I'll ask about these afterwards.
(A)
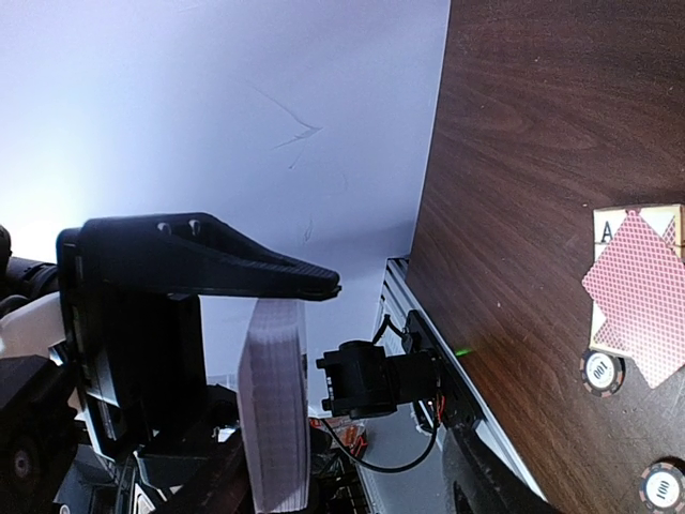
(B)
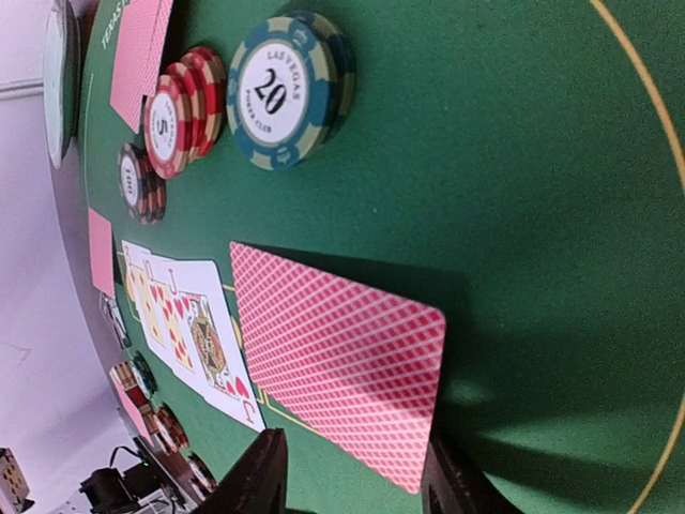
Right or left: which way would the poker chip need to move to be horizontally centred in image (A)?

Left

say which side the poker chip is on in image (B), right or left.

Left

